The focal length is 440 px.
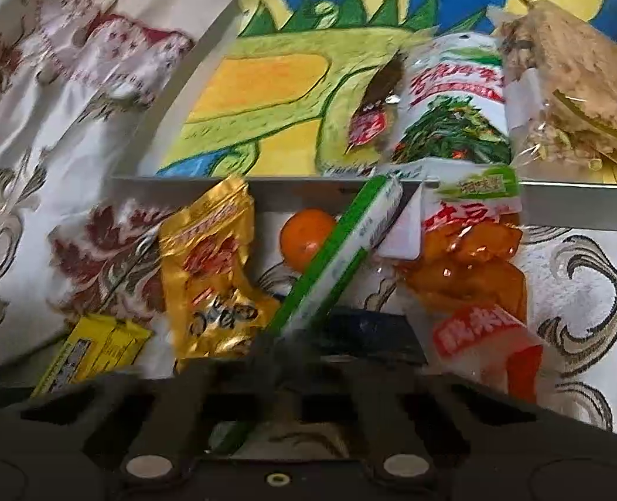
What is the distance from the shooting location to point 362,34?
33.0 centimetres

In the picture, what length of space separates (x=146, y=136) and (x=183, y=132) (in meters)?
0.035

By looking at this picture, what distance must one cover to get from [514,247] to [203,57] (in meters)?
0.314

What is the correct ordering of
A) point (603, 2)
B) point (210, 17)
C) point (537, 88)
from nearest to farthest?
point (537, 88)
point (603, 2)
point (210, 17)

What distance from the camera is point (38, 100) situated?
0.363 meters

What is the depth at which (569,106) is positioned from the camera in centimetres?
15.9

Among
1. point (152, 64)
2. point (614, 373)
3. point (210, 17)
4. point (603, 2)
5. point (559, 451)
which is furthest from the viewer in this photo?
point (210, 17)

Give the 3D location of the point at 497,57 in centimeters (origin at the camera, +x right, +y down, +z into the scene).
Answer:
(12.5, -12.3, 24.6)

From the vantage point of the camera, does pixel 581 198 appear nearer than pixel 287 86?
Yes

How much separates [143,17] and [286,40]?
15.0 centimetres

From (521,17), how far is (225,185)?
0.699ft

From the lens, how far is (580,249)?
0.177 m

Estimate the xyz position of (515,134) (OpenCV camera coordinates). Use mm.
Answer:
(105, -57, 198)

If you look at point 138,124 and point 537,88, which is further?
point 138,124

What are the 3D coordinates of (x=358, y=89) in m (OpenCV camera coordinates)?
(0.036, -0.113, 0.293)

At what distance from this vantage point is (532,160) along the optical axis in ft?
0.577

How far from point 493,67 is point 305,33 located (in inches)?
7.30

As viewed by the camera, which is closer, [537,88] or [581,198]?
[581,198]

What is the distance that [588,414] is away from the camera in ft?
0.398

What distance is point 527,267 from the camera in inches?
7.17

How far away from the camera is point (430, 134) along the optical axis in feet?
0.711

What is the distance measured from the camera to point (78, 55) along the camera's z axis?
0.359 metres

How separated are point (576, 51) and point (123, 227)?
30.8 cm
